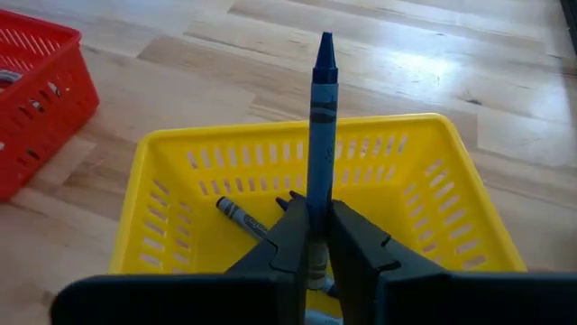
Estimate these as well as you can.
Query: After a 4 inches push forward along its pointing axis, is the end effector still shy of the yellow basket @ <424, 163>?
Result: No
Query: Along the viewing direction, how far away is the blue crayon @ <320, 135> (inches)? Round it.
Result: It's about 4 inches away.
